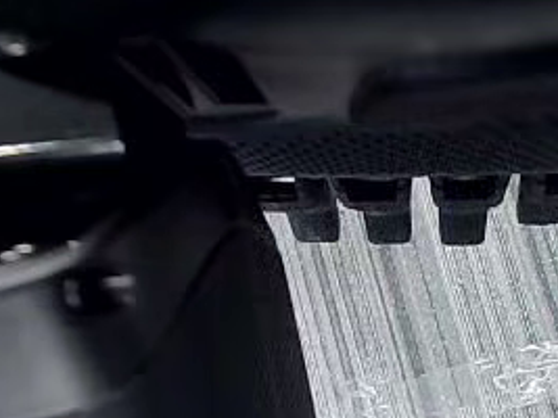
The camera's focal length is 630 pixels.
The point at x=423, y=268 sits 65.1 cm from the camera.
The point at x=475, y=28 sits 4.8 cm from the camera.
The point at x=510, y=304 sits 60.4 cm from the camera.
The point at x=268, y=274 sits 6.7 cm from the camera.
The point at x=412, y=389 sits 62.1 cm from the camera.
